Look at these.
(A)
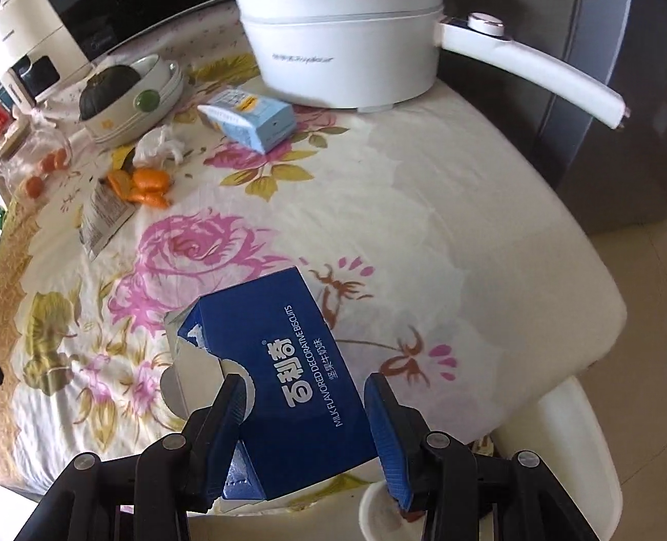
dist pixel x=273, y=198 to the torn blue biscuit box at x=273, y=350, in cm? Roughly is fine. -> About 17 centimetres
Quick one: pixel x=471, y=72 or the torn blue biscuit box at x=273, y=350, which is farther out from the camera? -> Pixel x=471, y=72
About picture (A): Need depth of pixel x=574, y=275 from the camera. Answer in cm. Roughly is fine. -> About 20 centimetres
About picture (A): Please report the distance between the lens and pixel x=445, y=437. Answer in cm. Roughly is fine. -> About 8 centimetres
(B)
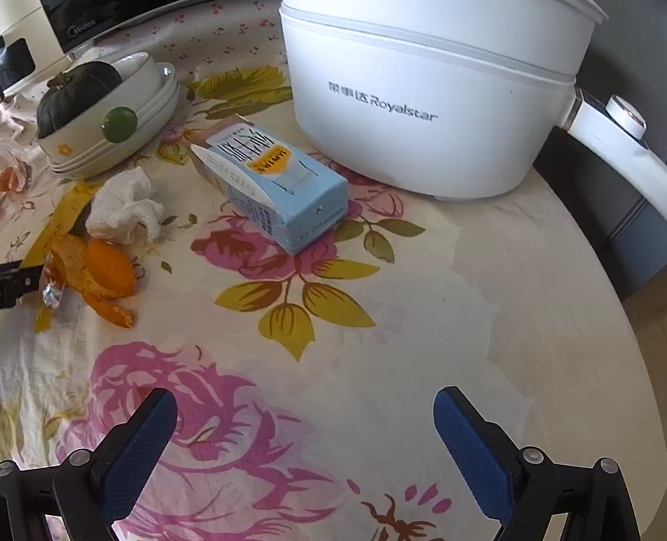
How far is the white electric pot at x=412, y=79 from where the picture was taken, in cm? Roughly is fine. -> About 14 centimetres
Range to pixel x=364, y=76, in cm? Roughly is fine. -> About 15 centimetres
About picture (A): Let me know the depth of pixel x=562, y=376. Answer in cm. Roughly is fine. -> About 17 centimetres
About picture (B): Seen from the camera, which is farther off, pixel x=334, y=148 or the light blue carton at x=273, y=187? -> Pixel x=334, y=148
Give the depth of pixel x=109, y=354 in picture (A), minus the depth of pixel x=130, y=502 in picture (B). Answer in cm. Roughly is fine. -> 16 centimetres
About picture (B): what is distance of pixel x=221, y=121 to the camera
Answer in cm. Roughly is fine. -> About 21 centimetres
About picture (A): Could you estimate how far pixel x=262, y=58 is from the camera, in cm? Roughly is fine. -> About 28 centimetres
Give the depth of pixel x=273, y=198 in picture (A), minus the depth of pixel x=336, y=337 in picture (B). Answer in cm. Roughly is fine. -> 10 centimetres
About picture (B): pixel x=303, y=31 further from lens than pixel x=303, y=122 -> No
